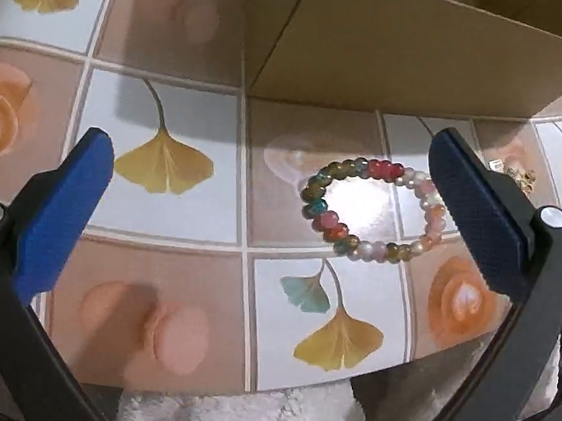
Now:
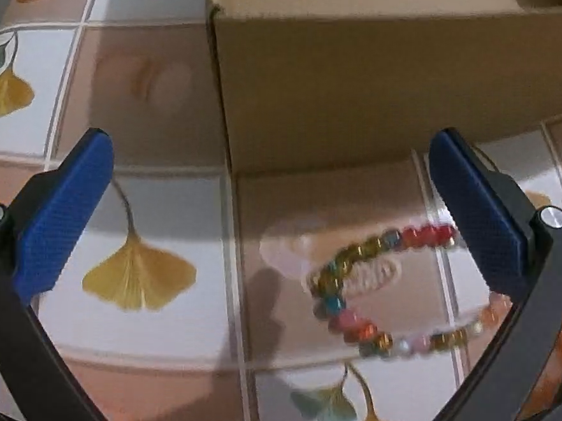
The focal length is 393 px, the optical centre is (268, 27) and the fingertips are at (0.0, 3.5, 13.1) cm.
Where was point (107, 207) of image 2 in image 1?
[142, 103]
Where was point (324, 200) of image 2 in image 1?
[312, 128]
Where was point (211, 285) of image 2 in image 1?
[225, 178]
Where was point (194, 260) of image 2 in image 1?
[212, 157]
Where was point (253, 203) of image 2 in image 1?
[260, 120]
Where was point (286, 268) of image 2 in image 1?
[283, 173]
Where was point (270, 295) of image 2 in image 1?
[270, 193]
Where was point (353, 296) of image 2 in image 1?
[332, 202]
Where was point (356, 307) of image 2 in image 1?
[334, 211]
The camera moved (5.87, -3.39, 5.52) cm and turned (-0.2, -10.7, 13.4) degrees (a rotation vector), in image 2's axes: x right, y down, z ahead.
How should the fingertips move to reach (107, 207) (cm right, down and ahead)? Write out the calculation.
Match in image 1: (142, 103)
Lens distortion: too large to triangulate
Depth by eye: about 16.4 cm
Right of the camera: about -7.8 cm
Down from the camera: about 8.7 cm
From the fingertips = (right, down, depth) - fingertips = (-7.8, 8.7, 16.4) - (0.0, 3.5, 13.1) = (-7.8, 5.2, 3.3) cm
Is that point where the fingertips would close? no
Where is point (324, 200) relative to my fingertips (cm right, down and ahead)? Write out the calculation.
Match in image 1: (312, 128)
Lens distortion: too large to triangulate
Depth by eye: about 17.5 cm
Right of the camera: about 2.7 cm
Down from the camera: about 8.3 cm
From the fingertips = (right, down, depth) - fingertips = (2.7, 8.3, 17.5) - (0.0, 3.5, 13.1) = (2.7, 4.8, 4.4) cm
Is that point where the fingertips would close? no
